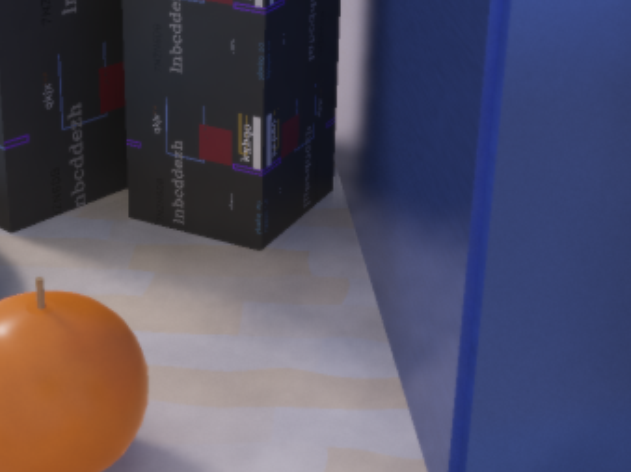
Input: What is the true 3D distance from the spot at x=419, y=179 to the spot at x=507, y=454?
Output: 10.0 cm
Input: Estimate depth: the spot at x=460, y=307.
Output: 37.8 cm
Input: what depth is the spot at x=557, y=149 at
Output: 34.7 cm
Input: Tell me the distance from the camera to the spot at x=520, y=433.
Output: 38.9 cm
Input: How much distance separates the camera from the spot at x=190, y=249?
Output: 57.6 cm
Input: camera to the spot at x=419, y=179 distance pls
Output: 43.7 cm
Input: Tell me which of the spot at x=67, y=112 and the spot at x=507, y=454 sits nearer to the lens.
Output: The spot at x=507, y=454
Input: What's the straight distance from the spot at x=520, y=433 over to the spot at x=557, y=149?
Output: 9.4 cm
